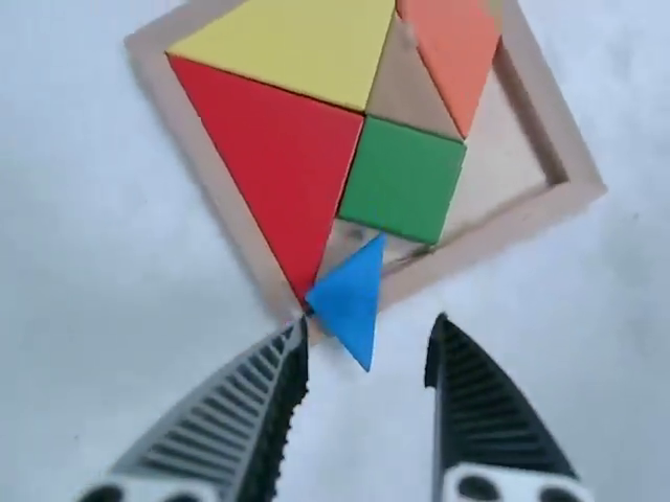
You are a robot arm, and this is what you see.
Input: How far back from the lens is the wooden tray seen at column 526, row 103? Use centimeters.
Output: It's about 15.5cm away.
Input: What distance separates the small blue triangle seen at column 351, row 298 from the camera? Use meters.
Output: Looks like 0.153m.
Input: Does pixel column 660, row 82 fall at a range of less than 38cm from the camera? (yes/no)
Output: yes
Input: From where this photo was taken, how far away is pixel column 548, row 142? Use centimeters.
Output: It's roughly 15.6cm from the lens.
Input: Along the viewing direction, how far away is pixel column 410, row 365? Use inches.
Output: Its depth is about 6.8in.
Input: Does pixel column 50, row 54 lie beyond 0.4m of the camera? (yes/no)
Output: no
